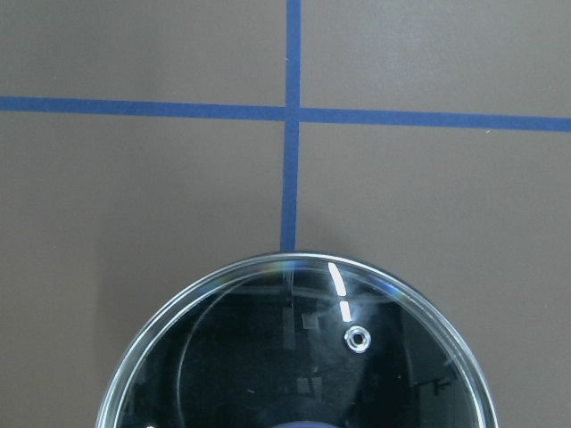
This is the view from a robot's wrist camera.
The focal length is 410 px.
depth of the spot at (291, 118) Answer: About 28.2 centimetres.
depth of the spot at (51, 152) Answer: About 27.7 centimetres.
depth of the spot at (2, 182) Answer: About 27.5 centimetres.
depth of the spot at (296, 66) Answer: About 28.5 centimetres.
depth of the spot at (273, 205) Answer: About 27.7 centimetres.
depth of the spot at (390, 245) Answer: About 27.6 centimetres.
